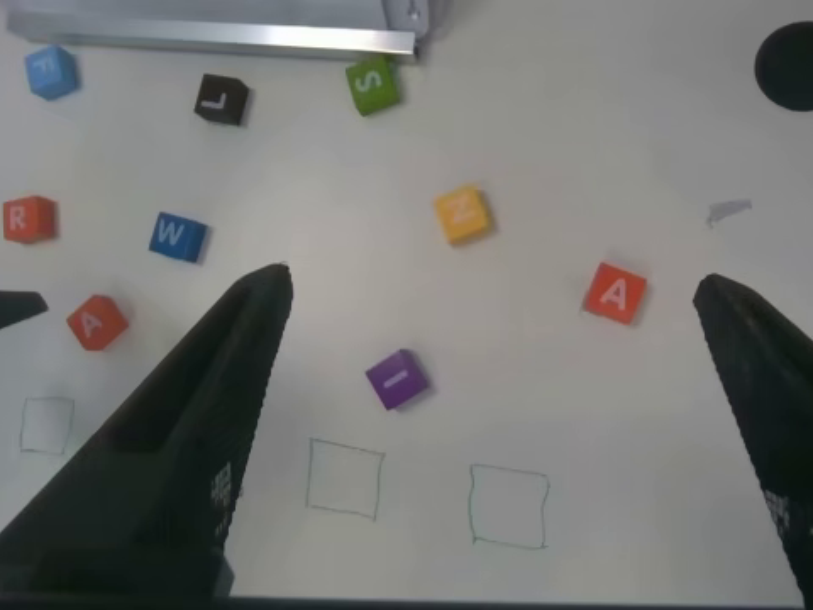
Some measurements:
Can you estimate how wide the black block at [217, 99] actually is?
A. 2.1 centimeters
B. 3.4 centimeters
B
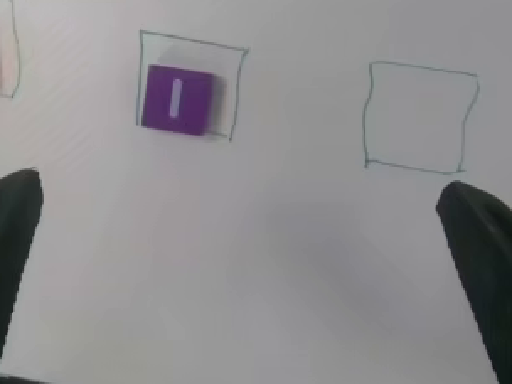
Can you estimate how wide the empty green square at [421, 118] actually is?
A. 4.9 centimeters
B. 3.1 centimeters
A
